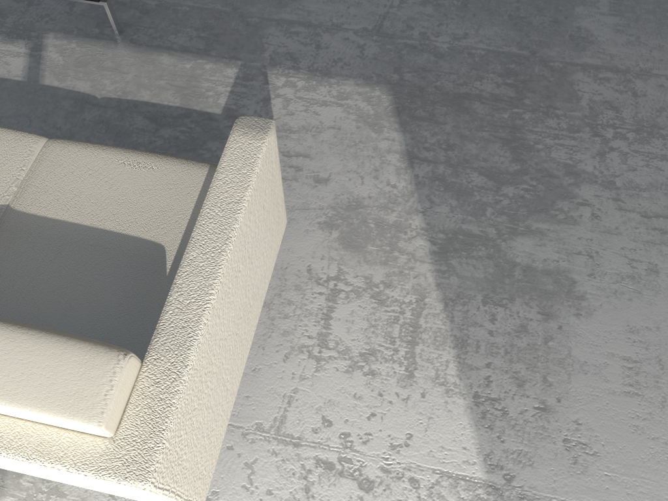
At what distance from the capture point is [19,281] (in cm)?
133

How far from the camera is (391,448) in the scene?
1.52m

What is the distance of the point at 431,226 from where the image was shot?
186 centimetres

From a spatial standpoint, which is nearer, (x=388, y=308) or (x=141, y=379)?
(x=141, y=379)

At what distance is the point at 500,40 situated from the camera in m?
2.28

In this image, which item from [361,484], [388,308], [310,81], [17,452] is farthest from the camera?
[310,81]

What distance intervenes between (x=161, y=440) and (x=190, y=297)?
0.26m

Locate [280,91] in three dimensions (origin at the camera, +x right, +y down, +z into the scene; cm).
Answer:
(-20, -59, 214)

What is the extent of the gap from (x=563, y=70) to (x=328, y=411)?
1.56 meters

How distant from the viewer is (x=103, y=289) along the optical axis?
132 cm

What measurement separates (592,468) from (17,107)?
7.21 feet

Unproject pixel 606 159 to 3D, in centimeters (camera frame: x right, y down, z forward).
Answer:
(94, -31, 199)

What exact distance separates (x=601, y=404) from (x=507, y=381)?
0.84 ft

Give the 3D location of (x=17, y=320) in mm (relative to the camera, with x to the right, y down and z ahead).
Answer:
(-706, 156, 1289)

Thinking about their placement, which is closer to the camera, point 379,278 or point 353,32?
point 379,278

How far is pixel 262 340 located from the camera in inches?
65.6

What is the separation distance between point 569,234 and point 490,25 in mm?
980

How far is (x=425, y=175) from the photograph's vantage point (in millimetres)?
1955

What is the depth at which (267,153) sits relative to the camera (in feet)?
4.24

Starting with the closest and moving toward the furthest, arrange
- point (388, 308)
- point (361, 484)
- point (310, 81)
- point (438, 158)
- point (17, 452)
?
1. point (17, 452)
2. point (361, 484)
3. point (388, 308)
4. point (438, 158)
5. point (310, 81)

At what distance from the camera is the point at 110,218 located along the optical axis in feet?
4.65

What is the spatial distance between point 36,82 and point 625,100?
2182 millimetres

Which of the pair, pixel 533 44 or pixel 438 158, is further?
pixel 533 44
